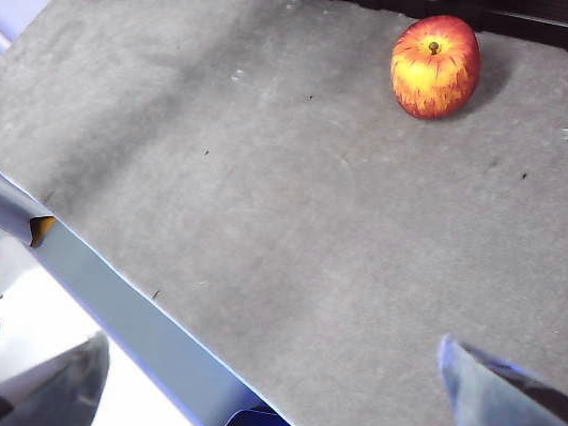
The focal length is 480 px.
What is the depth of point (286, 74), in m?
0.51
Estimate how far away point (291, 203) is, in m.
0.44
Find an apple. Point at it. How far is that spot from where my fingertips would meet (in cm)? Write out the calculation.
Where the fingertips would meet: at (277, 348), depth ≈ 13.4 cm
Apple: at (435, 65), depth ≈ 36.5 cm
Forward = object depth − fingertip depth = 36.5 − 13.4 = 23.1 cm
Right of the fingertips ≈ 11.9 cm
Down from the fingertips ≈ -16.9 cm
Distance = √(forward² + right² + down²) = √(23.1² + 11.9² + (-16.9)²) = 31.0 cm
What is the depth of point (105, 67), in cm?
63.4
